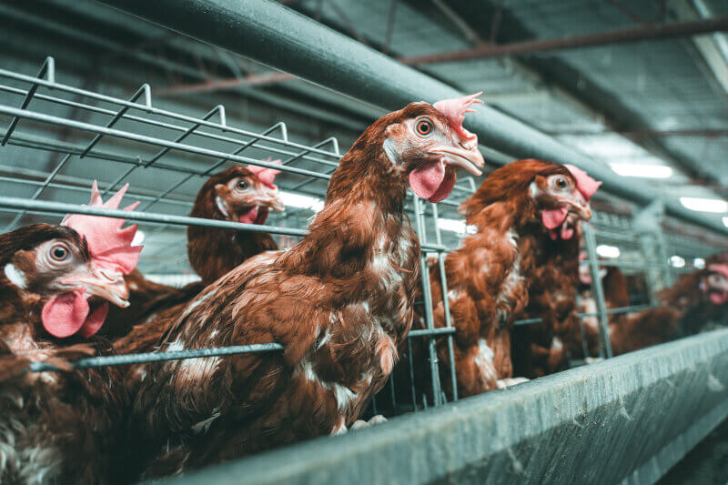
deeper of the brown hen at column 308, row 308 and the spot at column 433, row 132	The spot at column 433, row 132
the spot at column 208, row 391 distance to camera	33.1 centimetres
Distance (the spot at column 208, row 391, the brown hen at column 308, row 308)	8.2 centimetres
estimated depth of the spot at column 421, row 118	38.9 centimetres
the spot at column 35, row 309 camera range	35.3 centimetres
